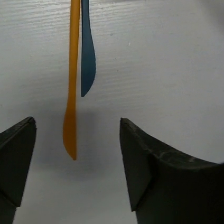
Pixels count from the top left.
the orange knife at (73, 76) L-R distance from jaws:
left: 0.006 metres
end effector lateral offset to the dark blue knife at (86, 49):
right: 0.007 metres
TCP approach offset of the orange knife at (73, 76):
0.064 metres
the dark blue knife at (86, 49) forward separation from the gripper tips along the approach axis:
0.079 metres
